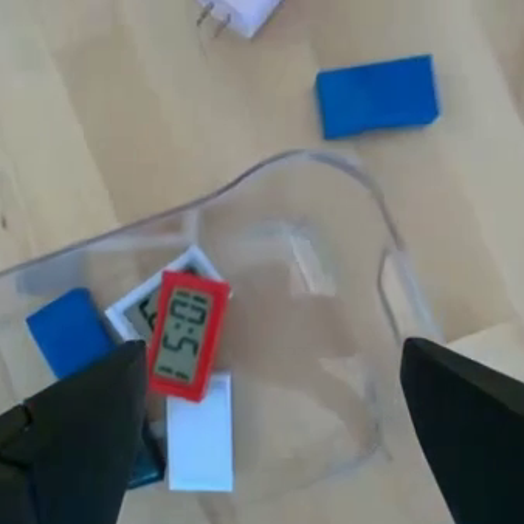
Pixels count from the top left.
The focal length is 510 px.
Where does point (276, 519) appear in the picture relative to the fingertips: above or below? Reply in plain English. Point (276, 519) appears below the fingertips in the picture.
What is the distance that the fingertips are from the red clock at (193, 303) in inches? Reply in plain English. Right now, the red clock at (193, 303) is 5.9 inches from the gripper tips.
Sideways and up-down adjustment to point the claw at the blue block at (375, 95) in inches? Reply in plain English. In the plane normal to the approach direction, the tool must move to align with the blue block at (375, 95) by 2.6 inches right and 2.1 inches up.
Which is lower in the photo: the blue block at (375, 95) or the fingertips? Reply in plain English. In the photo, the fingertips appear lower than the blue block at (375, 95).
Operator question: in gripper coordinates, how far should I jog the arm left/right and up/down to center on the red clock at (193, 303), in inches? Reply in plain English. In the gripper frame, pointing the fingers straight at the red clock at (193, 303) calls for a shift of 1.2 inches left and 1.8 inches down.
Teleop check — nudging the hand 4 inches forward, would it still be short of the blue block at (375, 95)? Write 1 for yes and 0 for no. 1
